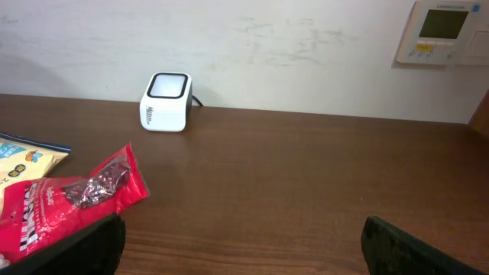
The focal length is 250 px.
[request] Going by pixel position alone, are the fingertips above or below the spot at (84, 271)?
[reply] In the photo, the fingertips are above the spot at (84, 271).
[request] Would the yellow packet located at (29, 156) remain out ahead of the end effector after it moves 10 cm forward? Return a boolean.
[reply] True
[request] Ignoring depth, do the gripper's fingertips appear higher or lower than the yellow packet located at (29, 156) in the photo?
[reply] In the photo, the gripper's fingertips appear lower than the yellow packet located at (29, 156).
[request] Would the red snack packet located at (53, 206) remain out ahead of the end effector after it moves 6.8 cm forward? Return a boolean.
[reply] True
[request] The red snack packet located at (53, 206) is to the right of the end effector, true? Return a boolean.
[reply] False
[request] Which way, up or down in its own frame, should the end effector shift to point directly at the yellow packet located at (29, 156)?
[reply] To aim directly at the yellow packet located at (29, 156), the end effector must shift, in its own frame, down.
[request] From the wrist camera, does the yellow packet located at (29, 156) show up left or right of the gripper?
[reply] Aligning the TCP with the yellow packet located at (29, 156) requires a shift to the left.
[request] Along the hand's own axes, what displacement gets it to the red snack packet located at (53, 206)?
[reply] In the end effector's frame, the offset from the fingertips to the red snack packet located at (53, 206) is 20.8 cm to the left, 11.1 cm down and 14.0 cm forward.
